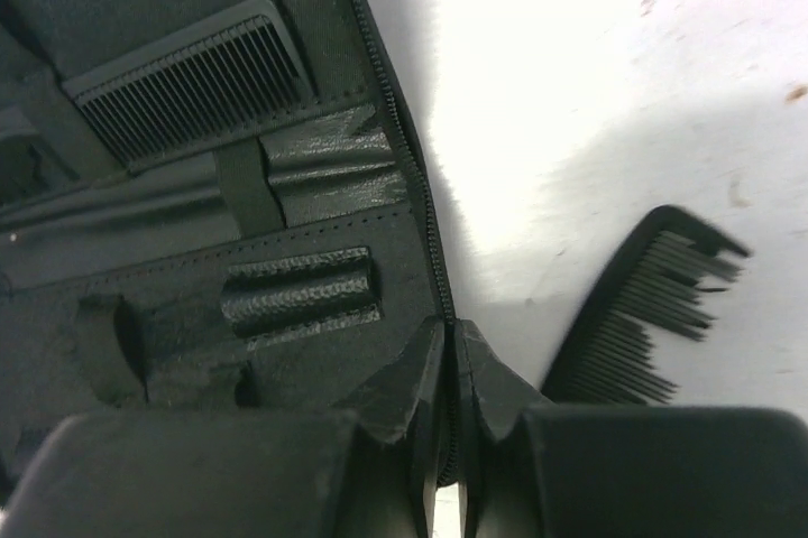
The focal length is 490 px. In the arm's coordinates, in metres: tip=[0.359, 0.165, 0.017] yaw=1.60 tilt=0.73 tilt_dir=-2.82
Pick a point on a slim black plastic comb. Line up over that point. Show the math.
Slim black plastic comb: at (602, 315)
Where the gripper would land: (447, 327)
Gap right in the image ≈ 0.046 m
Gap up in the image ≈ 0.004 m
Image right, in the arm's axes = (cos(yaw), sin(yaw)) = (cos(1.60), sin(1.60)) = (-0.029, 1.000)
Image up, in the arm's axes = (-sin(yaw), cos(yaw)) = (-1.000, -0.029)
Move = gap right × image right + gap up × image up = 0.046 × (-0.029, 1.000) + 0.004 × (-1.000, -0.029) = (-0.005, 0.046) m
Goal = tip + move = (0.359, 0.165) + (-0.005, 0.046) = (0.354, 0.211) m
Distance to move = √((-0.005)² + 0.046²) = 0.046 m
Already lined up (within 0.02 m)? 0.046 ≥ 0.02, so no
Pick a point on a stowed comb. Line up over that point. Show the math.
Stowed comb: at (187, 85)
Where the gripper would land: (447, 327)
Gap right in the image ≈ -0.084 m
Gap up in the image ≈ 0.073 m
Image right, in the arm's axes = (cos(yaw), sin(yaw)) = (cos(1.60), sin(1.60)) = (-0.029, 1.000)
Image up, in the arm's axes = (-sin(yaw), cos(yaw)) = (-1.000, -0.029)
Move = gap right × image right + gap up × image up = -0.084 × (-0.029, 1.000) + 0.073 × (-1.000, -0.029) = (-0.071, -0.086) m
Goal = tip + move = (0.359, 0.165) + (-0.071, -0.086) = (0.288, 0.079) m
Distance to move = √((-0.071)² + (-0.086)²) = 0.112 m
Already lined up (within 0.02 m)? 0.112 ≥ 0.02, so no
